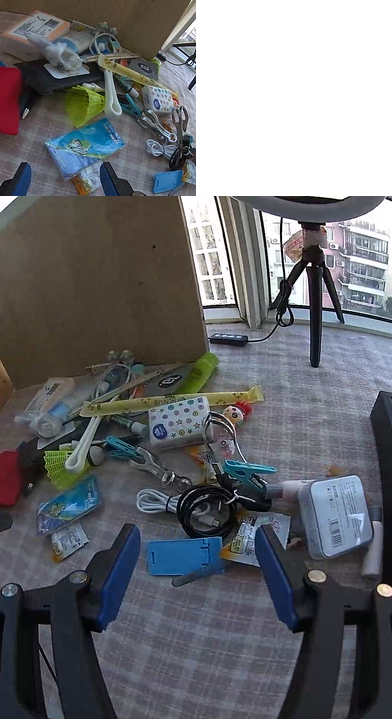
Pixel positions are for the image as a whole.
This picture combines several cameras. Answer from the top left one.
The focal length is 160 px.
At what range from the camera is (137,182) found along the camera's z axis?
0.691ft

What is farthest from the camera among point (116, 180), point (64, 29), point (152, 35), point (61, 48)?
point (152, 35)

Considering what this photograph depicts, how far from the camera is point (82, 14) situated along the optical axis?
306 mm

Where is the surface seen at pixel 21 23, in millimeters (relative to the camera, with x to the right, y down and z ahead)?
(-121, -134, 224)

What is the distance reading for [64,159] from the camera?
0.18m

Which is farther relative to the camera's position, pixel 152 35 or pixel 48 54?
pixel 152 35

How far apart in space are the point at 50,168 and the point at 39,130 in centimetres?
5.2

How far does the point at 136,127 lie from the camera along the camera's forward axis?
26.1cm

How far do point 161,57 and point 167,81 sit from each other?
8.1cm

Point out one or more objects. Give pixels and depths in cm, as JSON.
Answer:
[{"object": "lime-green shuttlecock", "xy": [85, 106], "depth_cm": 21.1}, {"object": "blue flat packet", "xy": [85, 146], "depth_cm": 19.6}]

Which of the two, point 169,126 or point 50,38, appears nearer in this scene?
point 50,38

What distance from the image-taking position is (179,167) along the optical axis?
9.65 inches

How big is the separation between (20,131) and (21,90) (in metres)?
0.05

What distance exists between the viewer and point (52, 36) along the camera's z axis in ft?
0.75

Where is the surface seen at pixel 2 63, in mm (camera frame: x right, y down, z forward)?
(-151, -63, 220)

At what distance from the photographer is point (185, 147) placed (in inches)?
10.06

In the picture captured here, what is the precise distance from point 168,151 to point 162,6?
29.4 centimetres

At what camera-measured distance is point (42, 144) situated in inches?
7.21
